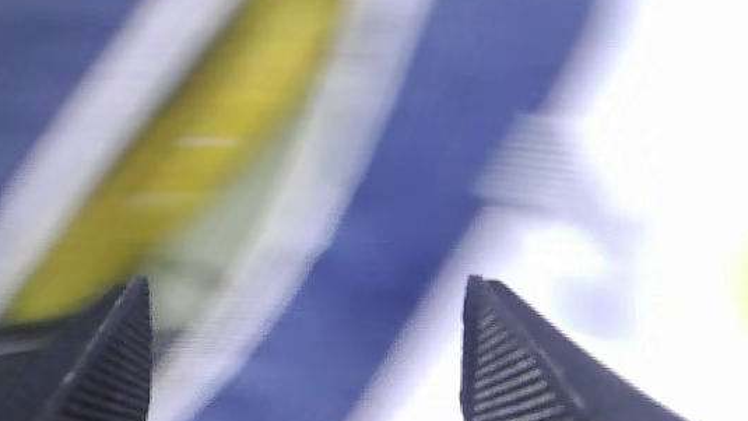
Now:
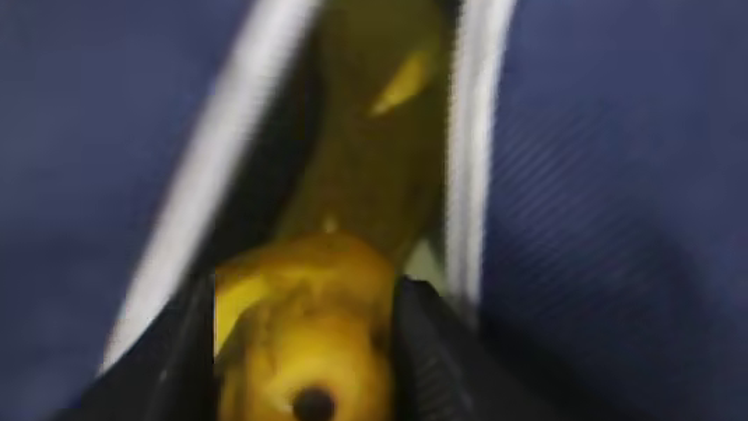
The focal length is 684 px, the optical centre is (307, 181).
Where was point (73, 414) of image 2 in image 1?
on the gripper
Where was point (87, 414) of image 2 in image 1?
on the gripper
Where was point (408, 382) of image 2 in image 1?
on the gripper
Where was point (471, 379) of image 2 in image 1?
on the gripper
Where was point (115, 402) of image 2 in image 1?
on the gripper
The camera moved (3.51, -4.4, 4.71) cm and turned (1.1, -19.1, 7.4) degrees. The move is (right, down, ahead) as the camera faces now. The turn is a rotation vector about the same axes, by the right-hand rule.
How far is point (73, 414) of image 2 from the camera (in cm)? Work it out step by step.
Same point in image 1: it moves with the camera, so can't triangulate
Estimated depth ≈ 7.8 cm
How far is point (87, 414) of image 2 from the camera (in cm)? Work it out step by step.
Same point in image 1: it moves with the camera, so can't triangulate
Estimated depth ≈ 7.8 cm
